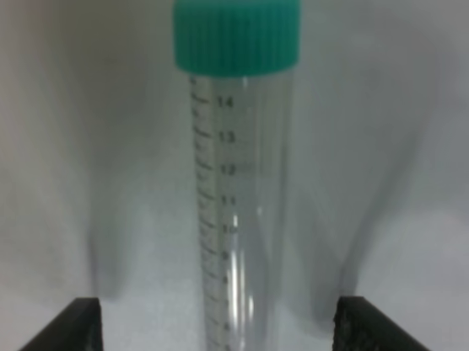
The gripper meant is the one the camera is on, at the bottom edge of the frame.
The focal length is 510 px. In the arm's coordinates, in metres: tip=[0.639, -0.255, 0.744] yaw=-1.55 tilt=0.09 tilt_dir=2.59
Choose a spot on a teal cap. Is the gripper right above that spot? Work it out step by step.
Teal cap: pixel (226, 38)
Going straight down, the gripper lands at: (217, 328)
Error right in the picture ~ 0.001 m
Error up in the picture ~ 0.068 m
Picture right, in the arm's axes = (cos(yaw), sin(yaw)) = (cos(-1.55), sin(-1.55)) = (0.021, -1.000)
Picture up, in the arm's axes = (-sin(yaw), cos(yaw)) = (1.000, 0.021)
Move = error right * picture right + error up * picture up = 0.001 * (0.021, -1.000) + 0.068 * (1.000, 0.021) = (0.068, 0.000) m
Target = tip + move = (0.639, -0.255) + (0.068, 0.000) = (0.707, -0.255) m
Length of the move = sqrt(0.068**2 + 0.000**2) = 0.068 m
Lined up (within 0.02 m)? 0.068 >= 0.02, so no
